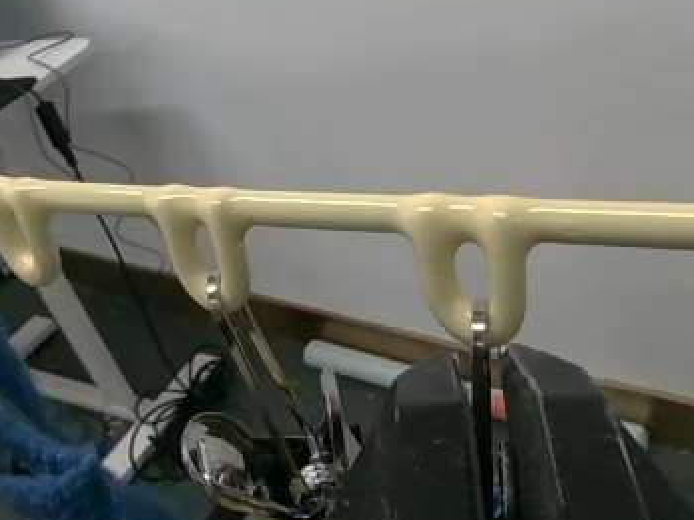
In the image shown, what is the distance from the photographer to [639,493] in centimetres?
6.6

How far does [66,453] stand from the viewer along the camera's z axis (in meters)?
0.177

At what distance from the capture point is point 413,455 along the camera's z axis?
0.071 m

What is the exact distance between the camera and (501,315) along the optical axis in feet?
0.316

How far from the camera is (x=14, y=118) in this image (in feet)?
3.460

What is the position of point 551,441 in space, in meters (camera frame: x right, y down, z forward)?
(0.020, 0.017, 0.072)

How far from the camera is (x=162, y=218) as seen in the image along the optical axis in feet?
0.394

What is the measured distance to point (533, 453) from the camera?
7.5 cm

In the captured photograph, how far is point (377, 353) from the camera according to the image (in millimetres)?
1303

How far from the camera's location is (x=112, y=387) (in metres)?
1.309

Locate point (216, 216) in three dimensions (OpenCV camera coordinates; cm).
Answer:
(-1.8, -0.6, 11.3)
